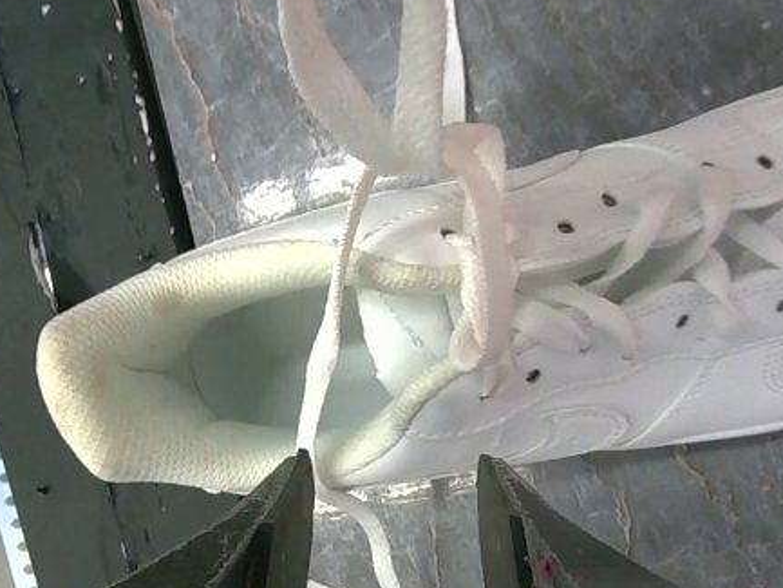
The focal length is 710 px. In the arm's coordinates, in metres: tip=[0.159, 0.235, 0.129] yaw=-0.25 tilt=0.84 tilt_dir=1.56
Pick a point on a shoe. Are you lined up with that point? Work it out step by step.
Shoe: at (762, 266)
Where the gripper would land, going straight down: (420, 458)
Gap right in the image ~ 0.079 m
Gap up in the image ~ 0.046 m
Image right, in the arm's axes = (cos(yaw), sin(yaw)) = (cos(-0.25), sin(-0.25)) = (0.969, -0.247)
Image up, in the arm's axes = (-sin(yaw), cos(yaw)) = (0.247, 0.969)
Move = gap right * image right + gap up * image up = 0.079 * (0.969, -0.247) + 0.046 * (0.247, 0.969) = (0.088, 0.025) m
Target = tip + move = (0.159, 0.235) + (0.088, 0.025) = (0.247, 0.260) m
Length of the move = sqrt(0.088**2 + 0.025**2) = 0.091 m
Lined up (within 0.02 m)? 0.091 >= 0.02, so no
